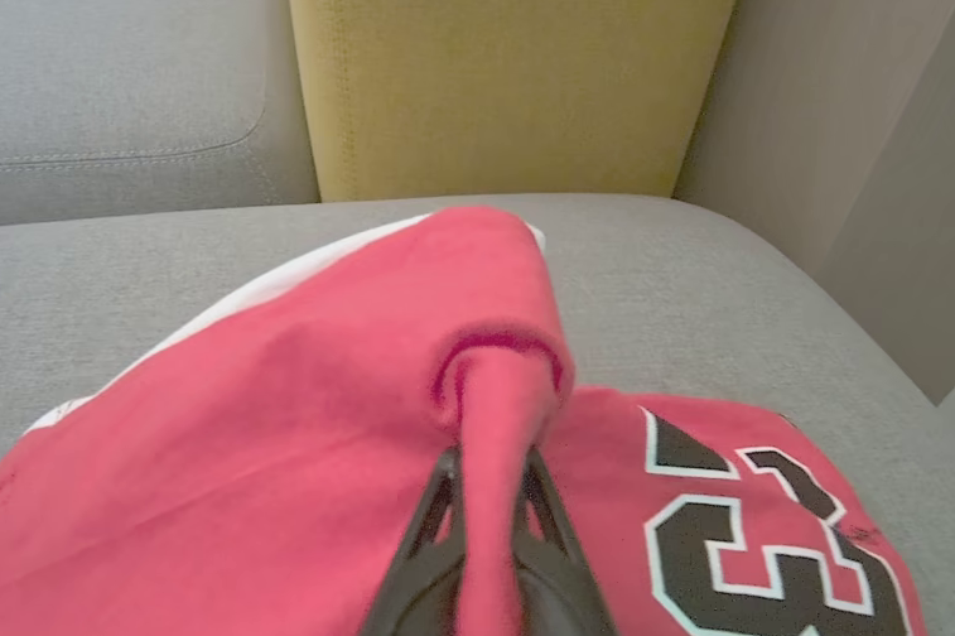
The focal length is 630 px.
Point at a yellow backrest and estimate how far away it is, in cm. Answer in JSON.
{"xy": [503, 44], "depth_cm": 41.9}
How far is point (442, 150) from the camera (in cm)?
46.9
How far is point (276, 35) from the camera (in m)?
0.66
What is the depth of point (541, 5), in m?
0.41
